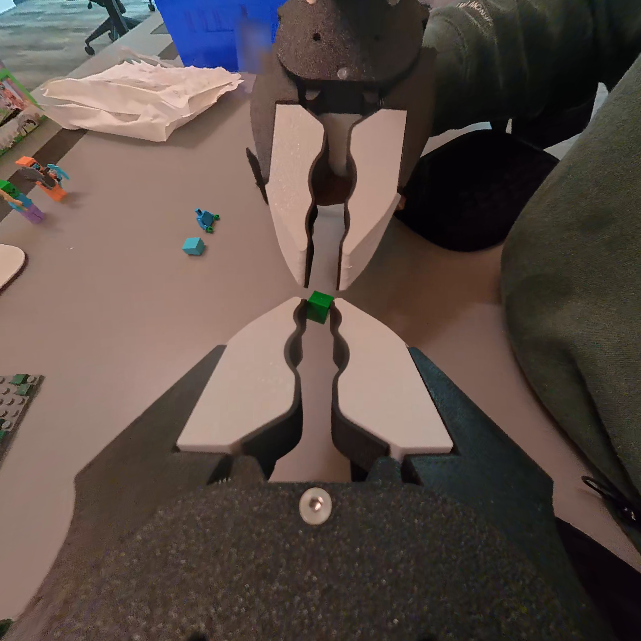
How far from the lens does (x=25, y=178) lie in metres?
0.34

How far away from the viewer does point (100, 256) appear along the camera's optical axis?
268 millimetres

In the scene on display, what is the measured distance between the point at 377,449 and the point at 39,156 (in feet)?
1.85

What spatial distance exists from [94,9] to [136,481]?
214.67 inches

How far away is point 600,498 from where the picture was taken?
153 mm

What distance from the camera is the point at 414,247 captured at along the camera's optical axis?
25.4 cm

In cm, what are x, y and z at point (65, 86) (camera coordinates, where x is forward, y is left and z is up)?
(38.7, 36.7, 33.6)

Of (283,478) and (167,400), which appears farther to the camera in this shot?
(283,478)

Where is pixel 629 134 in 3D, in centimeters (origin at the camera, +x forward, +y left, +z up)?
(14.4, -16.5, 9.9)

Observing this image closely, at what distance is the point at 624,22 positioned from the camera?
20.6 cm

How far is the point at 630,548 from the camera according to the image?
0.14m

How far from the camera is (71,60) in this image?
97.87 inches

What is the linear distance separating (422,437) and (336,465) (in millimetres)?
121

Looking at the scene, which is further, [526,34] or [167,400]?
[526,34]

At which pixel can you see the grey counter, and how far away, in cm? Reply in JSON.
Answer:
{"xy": [139, 312], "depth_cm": 23.3}

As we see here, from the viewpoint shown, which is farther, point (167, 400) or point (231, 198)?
point (231, 198)

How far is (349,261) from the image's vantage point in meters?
0.14

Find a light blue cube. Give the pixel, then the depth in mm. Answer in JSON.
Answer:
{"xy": [193, 246], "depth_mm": 254}

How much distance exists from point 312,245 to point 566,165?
0.18 meters

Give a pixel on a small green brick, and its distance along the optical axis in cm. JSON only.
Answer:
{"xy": [318, 307], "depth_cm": 14.1}
